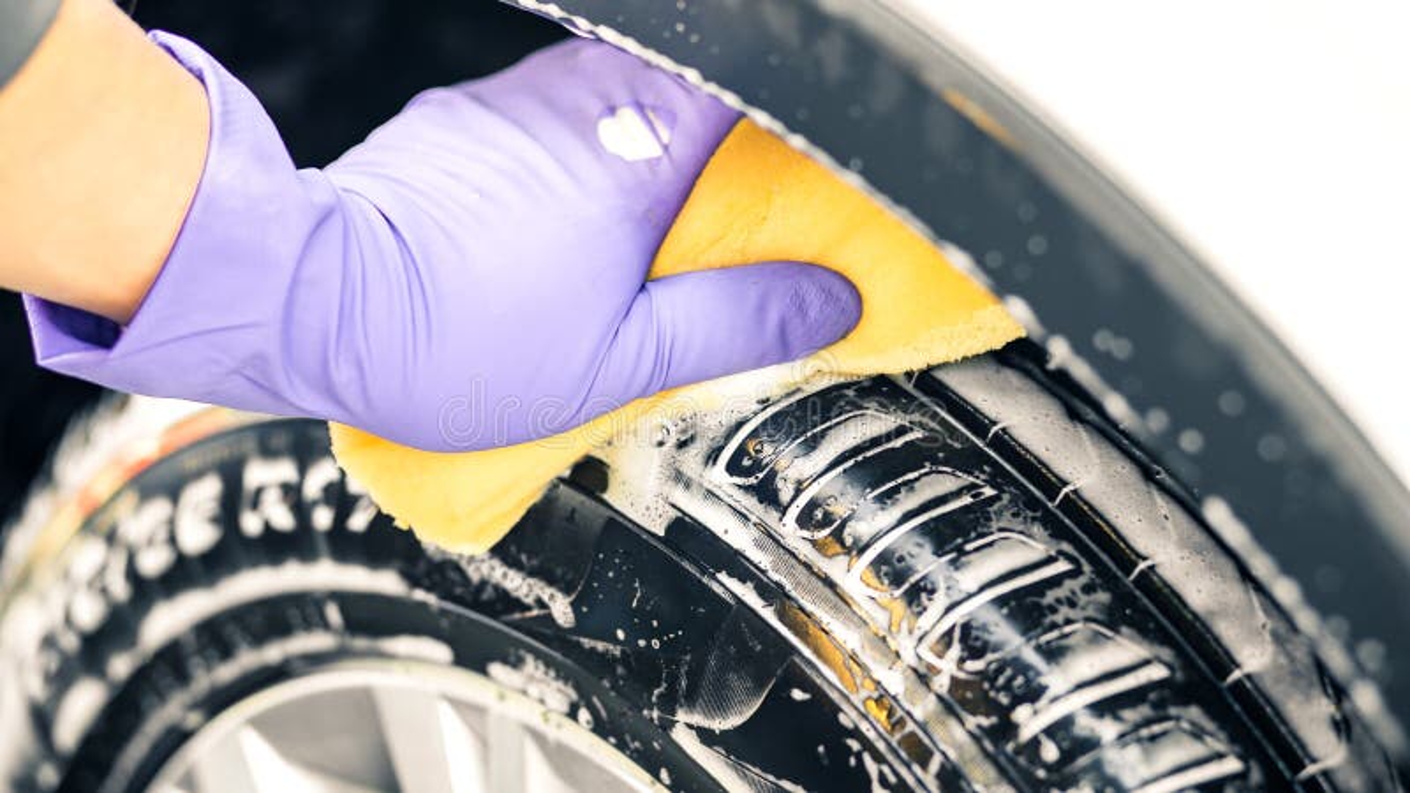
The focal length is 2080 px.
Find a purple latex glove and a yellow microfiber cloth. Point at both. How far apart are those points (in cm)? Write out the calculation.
Purple latex glove: pixel (450, 266), depth ≈ 50.9 cm
Yellow microfiber cloth: pixel (712, 237), depth ≈ 52.7 cm
Difference in the image plane ≈ 6.5 cm
Depth difference = 52.7 - 50.9 = 1.8 cm
Total distance = √(difference in the image plane² + depth difference²) = √(6.5² + 1.8²) = 6.7 cm
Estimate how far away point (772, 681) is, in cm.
52.0
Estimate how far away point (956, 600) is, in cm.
49.8
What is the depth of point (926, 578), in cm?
50.2
